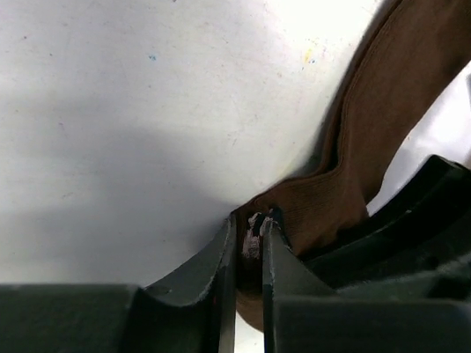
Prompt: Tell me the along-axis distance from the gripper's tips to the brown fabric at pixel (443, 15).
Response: Roughly 10.4 cm.

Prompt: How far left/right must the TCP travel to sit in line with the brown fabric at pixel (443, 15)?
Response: Just about 9.7 cm to the right.

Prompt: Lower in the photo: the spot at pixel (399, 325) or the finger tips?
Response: The spot at pixel (399, 325) is lower in the photo.

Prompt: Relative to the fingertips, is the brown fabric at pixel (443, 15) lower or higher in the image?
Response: The brown fabric at pixel (443, 15) is higher in the image.

